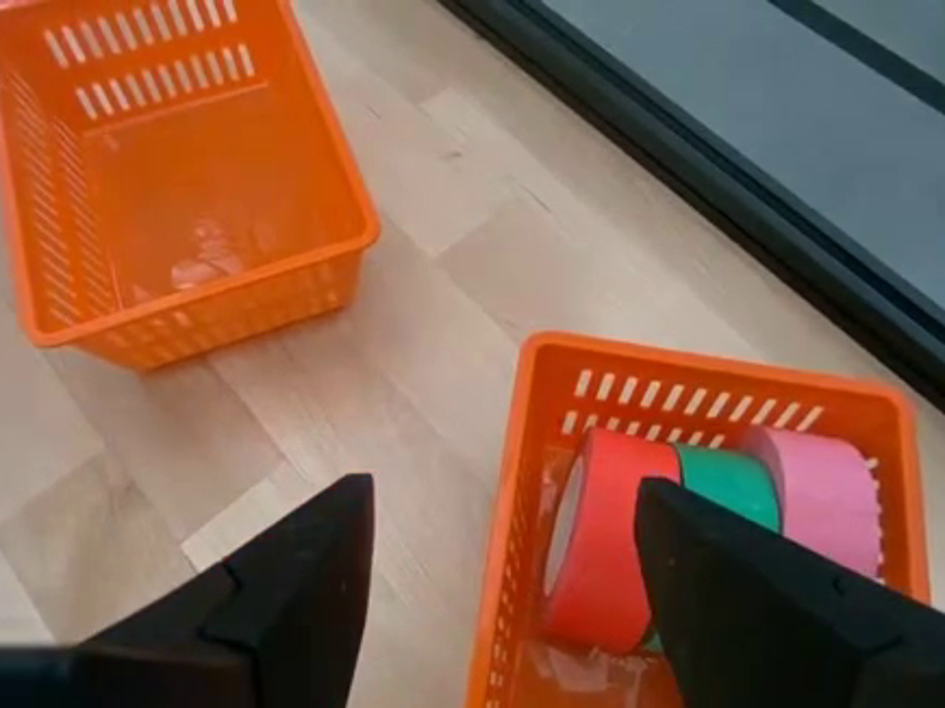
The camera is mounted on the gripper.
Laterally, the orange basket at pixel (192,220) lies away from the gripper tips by 0.117 m left.
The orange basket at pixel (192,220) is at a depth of 0.294 m.
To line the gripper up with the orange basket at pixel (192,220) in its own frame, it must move 0.018 m up.
